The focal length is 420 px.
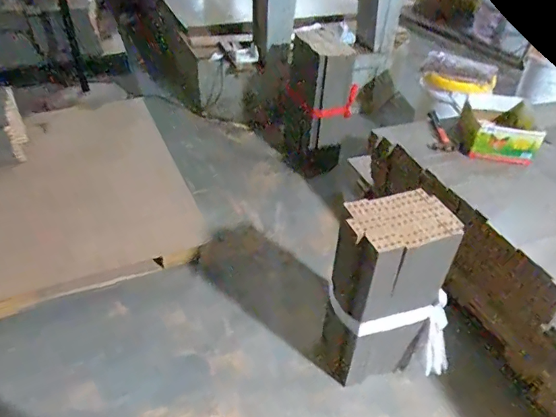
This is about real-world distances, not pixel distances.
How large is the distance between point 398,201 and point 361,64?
4.176ft

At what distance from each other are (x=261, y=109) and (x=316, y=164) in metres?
0.416

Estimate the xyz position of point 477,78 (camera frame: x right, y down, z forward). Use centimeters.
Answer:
(80.7, -52.6, 171.8)

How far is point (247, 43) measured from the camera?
6.578 feet

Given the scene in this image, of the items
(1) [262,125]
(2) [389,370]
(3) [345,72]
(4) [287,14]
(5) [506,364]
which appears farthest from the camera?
(1) [262,125]

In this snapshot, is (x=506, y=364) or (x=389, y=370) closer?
(x=506, y=364)

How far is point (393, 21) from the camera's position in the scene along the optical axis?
1.966 metres

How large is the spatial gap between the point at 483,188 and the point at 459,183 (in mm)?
73

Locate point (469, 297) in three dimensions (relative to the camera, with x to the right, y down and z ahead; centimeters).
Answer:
(48.7, 22.6, 107.9)

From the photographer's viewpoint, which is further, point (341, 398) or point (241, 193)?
point (241, 193)

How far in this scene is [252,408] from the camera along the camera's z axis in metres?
1.083

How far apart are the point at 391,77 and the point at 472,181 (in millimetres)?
1095

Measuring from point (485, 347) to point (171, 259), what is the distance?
3.147 ft

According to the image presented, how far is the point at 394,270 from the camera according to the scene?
870mm

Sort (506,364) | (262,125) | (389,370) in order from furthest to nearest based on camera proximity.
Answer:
(262,125), (389,370), (506,364)

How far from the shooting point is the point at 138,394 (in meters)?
1.082

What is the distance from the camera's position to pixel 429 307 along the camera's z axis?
102.4cm

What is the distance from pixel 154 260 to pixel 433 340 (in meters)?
0.868

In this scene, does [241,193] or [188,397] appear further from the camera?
[241,193]

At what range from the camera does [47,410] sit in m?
1.031

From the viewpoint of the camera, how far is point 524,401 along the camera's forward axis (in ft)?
3.266

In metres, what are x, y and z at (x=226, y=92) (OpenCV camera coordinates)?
(-0.240, -0.544, 1.981)

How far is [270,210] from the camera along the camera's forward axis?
169.7 cm
